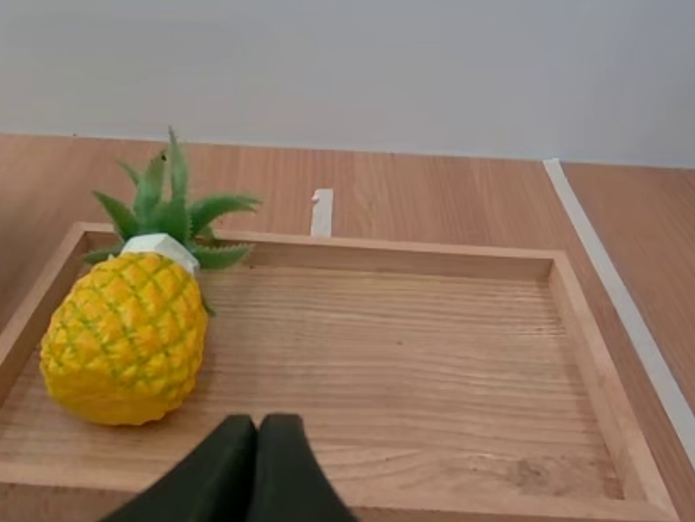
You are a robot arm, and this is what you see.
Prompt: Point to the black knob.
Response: This image doesn't seem to have a black knob in it.

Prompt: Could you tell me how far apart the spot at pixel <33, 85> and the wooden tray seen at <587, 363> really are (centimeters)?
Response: Roughly 40.6 centimeters.

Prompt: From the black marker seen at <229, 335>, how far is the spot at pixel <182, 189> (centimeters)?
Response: I don't see a black marker.

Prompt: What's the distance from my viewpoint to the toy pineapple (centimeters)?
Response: About 22.7 centimeters from the camera.

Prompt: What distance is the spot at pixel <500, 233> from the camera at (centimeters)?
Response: About 40.5 centimeters.

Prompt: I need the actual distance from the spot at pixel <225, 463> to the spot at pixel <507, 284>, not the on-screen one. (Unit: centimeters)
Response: ~27.7 centimeters

